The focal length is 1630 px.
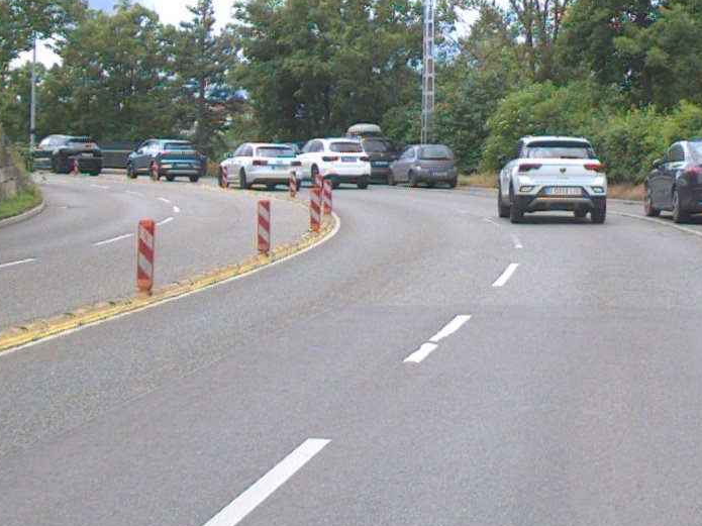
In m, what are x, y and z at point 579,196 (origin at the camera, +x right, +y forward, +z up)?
(4.09, 29.08, 1.13)

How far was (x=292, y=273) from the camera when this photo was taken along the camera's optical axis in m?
19.2

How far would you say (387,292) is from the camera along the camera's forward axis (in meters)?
16.5

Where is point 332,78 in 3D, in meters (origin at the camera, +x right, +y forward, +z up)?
(-0.77, 67.64, 7.28)

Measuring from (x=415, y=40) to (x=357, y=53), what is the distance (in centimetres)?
360

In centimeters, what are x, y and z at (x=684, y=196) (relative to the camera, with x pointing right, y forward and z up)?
(593, 2863, 111)

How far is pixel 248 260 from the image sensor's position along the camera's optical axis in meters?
21.1

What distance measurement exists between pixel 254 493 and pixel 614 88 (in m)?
49.7

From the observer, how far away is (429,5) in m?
60.5

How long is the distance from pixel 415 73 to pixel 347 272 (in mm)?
48391

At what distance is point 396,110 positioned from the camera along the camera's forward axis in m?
62.6

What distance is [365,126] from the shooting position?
61.7m

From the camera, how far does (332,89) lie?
7240 centimetres

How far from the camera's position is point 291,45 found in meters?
66.8

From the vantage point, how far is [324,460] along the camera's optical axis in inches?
306
